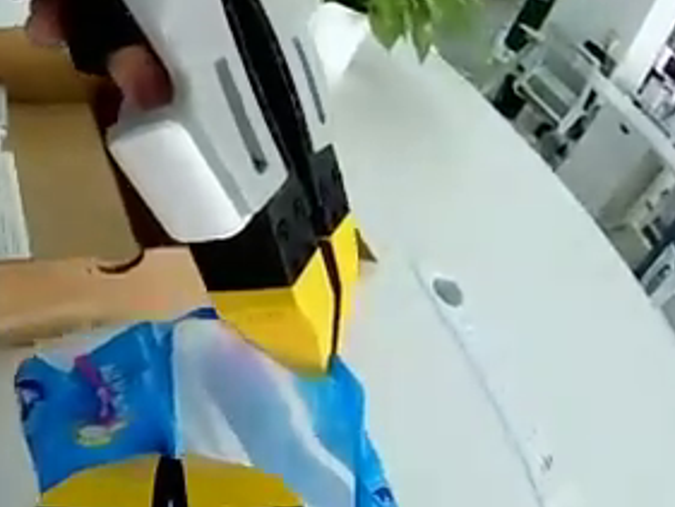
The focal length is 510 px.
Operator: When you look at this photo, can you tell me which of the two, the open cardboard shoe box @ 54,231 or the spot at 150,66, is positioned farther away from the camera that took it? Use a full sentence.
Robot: Between the open cardboard shoe box @ 54,231 and the spot at 150,66, the more distant from the lens is the open cardboard shoe box @ 54,231.
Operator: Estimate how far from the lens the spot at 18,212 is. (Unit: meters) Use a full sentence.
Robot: The distance from the camera to the spot at 18,212 is 0.271m.
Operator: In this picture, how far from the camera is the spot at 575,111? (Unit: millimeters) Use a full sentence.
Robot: The estimated depth of the spot at 575,111 from the camera is 2855mm.
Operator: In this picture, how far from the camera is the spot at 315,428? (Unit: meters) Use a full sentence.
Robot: The estimated depth of the spot at 315,428 from the camera is 0.143m.
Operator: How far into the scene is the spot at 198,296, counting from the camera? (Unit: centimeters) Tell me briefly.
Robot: The spot at 198,296 is at a depth of 33.1cm.
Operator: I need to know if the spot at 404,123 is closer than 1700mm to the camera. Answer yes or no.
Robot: yes
